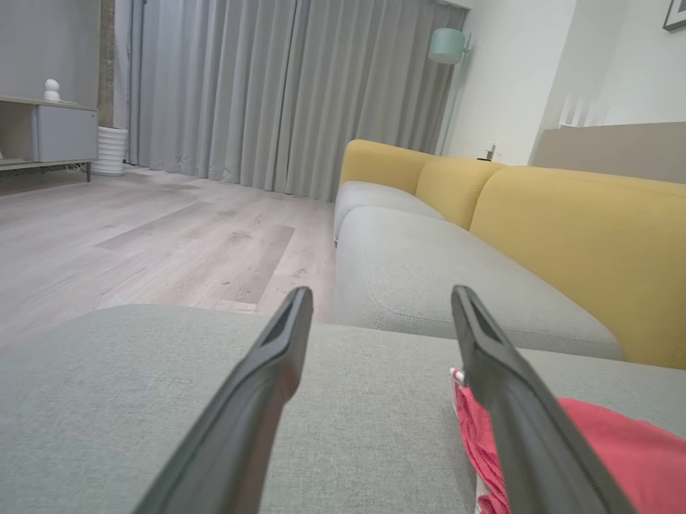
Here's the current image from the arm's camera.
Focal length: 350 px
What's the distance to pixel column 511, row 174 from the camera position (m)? Close to 1.406m.
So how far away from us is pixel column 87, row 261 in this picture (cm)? I'd estimate 136.0cm.
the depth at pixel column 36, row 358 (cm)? About 31.8cm from the camera.
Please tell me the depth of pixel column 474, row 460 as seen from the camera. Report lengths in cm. Around 22.7cm.
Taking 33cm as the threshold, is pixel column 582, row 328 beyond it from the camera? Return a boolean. true
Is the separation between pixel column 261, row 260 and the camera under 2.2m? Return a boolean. true
